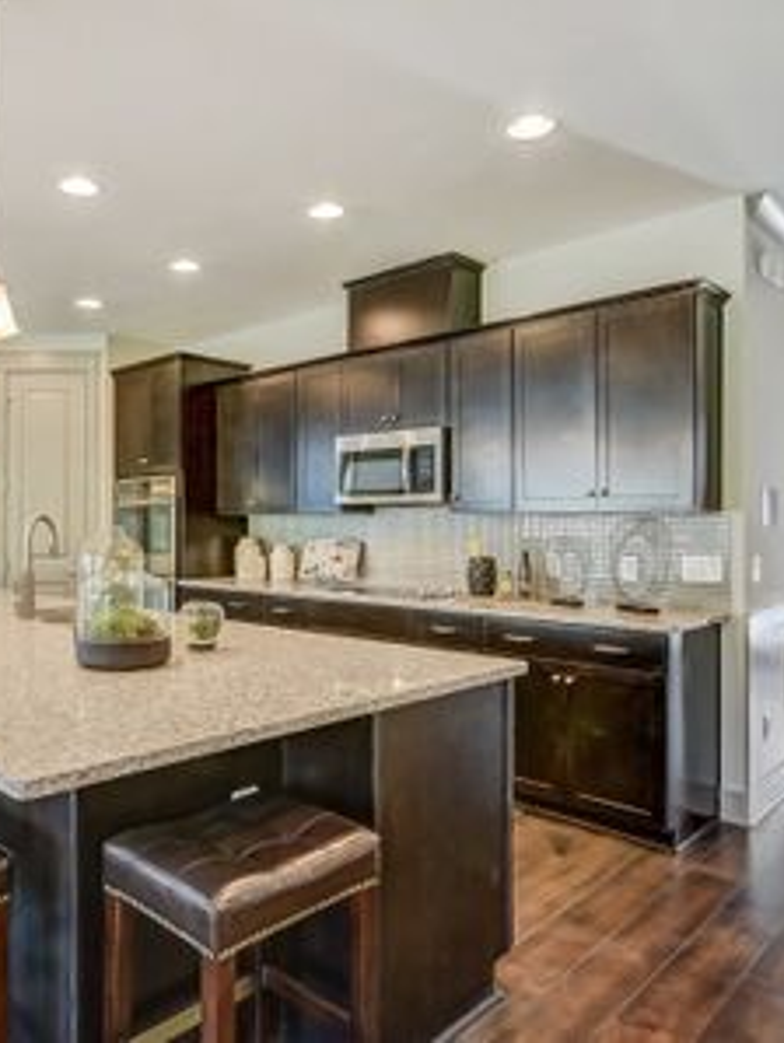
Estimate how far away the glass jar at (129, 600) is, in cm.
211.1
